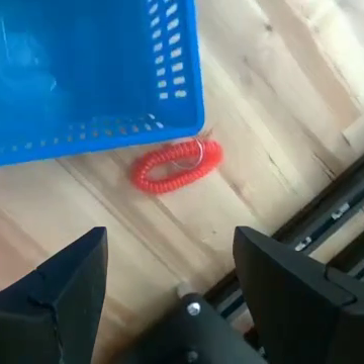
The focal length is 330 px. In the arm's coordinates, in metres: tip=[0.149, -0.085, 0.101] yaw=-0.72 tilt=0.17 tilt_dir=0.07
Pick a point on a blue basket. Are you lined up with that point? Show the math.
Blue basket: pixel (28, 81)
Spot straight below the gripper: (140, 169)
Error right in the picture ~ -0.069 m
Error up in the picture ~ 0.057 m
Picture right, in the arm's axes = (cos(yaw), sin(yaw)) = (cos(-0.72), sin(-0.72)) = (0.752, -0.659)
Picture up, in the arm's axes = (-sin(yaw), cos(yaw)) = (0.659, 0.752)
Move = error right * picture right + error up * picture up = -0.069 * (0.752, -0.659) + 0.057 * (0.659, 0.752) = (-0.014, 0.088) m
New position = tip + move = (0.149, -0.085) + (-0.014, 0.088) = (0.135, 0.003) m
Distance to move = sqrt((-0.014)**2 + 0.088**2) = 0.089 m
Lined up (within 0.02 m)? 0.089 >= 0.02, so no
